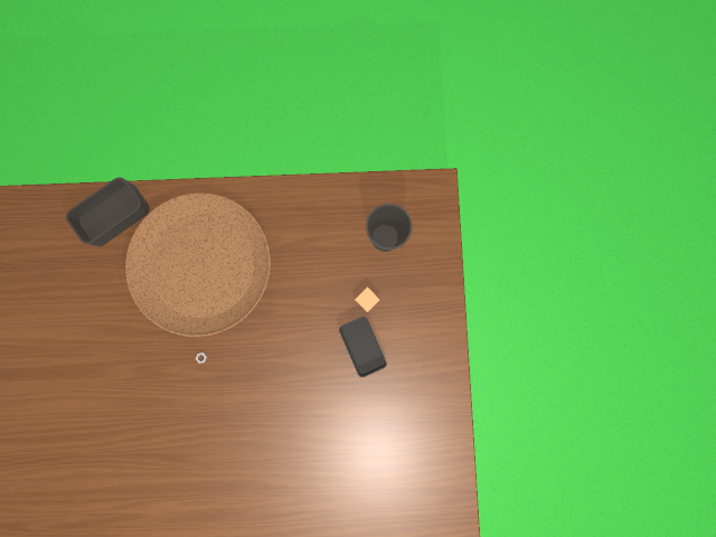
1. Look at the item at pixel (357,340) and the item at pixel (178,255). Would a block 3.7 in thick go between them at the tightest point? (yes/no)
yes
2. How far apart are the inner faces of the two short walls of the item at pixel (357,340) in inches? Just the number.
3.3
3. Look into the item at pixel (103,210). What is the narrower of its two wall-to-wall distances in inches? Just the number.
2.4
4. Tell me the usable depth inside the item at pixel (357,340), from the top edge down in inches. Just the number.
1.3
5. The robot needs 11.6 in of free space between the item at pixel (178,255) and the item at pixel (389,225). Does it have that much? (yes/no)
no
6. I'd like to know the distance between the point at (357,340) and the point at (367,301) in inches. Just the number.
2.8
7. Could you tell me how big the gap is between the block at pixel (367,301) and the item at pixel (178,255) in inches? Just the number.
5.6
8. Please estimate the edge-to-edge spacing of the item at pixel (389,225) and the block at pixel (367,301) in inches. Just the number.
2.5
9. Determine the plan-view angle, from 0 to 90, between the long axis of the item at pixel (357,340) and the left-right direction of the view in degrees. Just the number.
66
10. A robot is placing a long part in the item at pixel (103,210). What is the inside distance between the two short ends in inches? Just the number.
4.2
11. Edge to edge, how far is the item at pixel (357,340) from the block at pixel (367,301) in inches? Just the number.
0.3
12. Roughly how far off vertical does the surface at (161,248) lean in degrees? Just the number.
90
